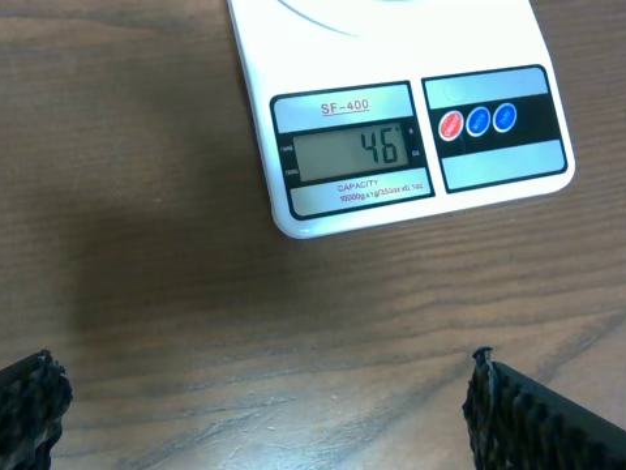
- distance from fingertips to the display @ column 355, row 150: 0.123 meters
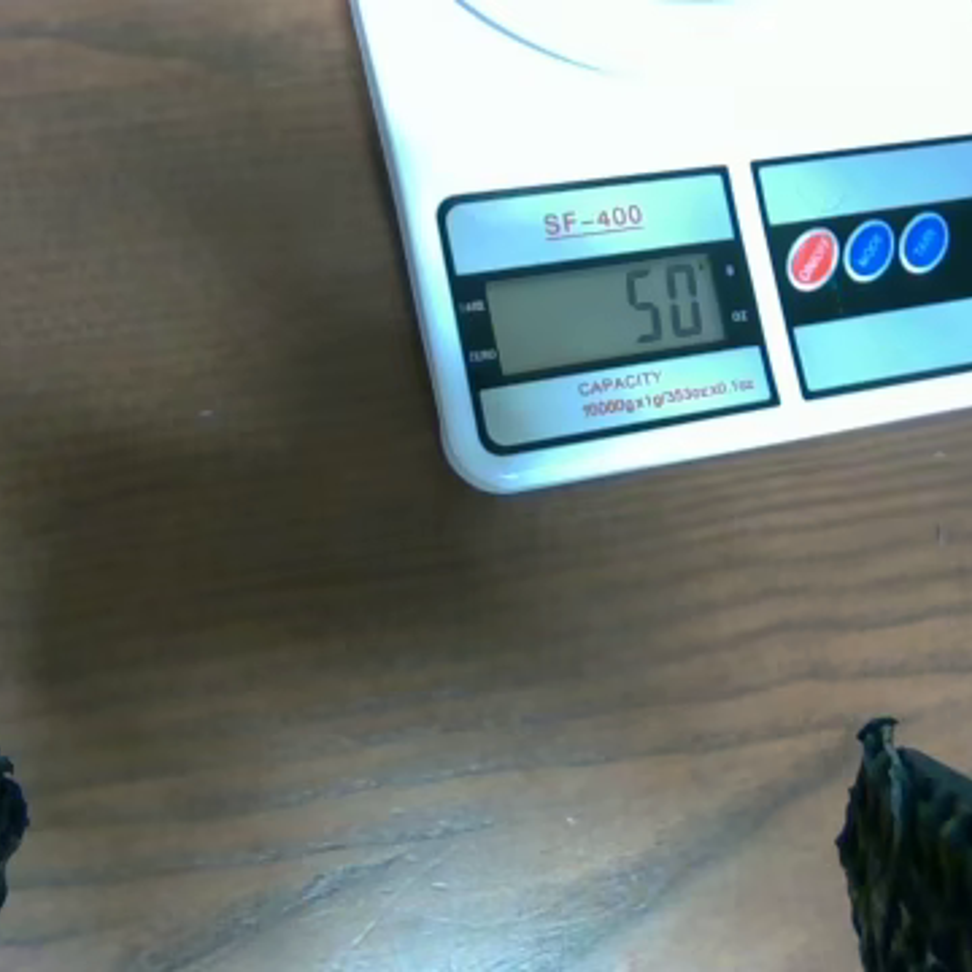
- distance from fingertips to the display @ column 633, row 309: 0.126 meters
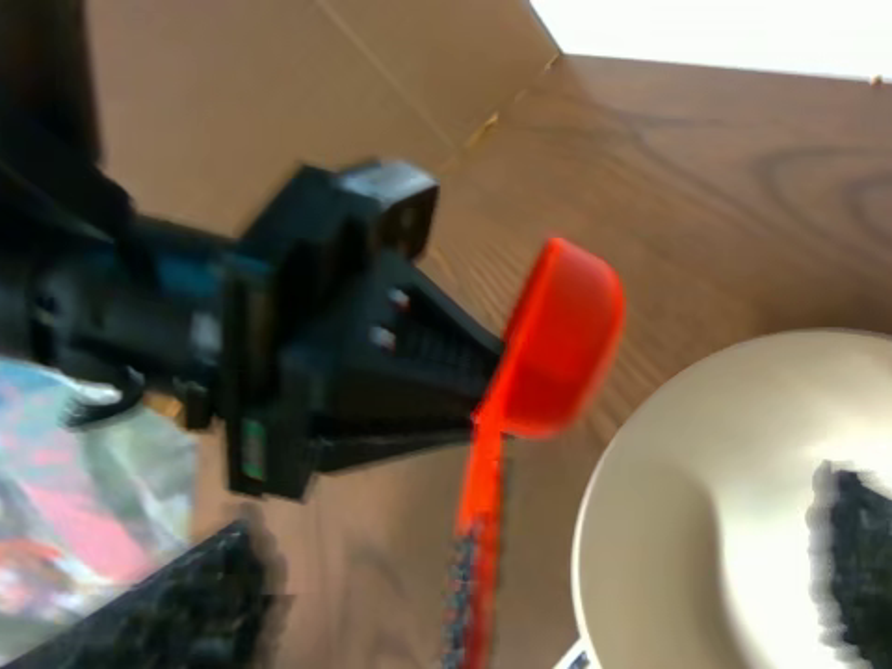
- distance from fingertips to the red plastic scoop @ column 569, row 314: 0.084 meters
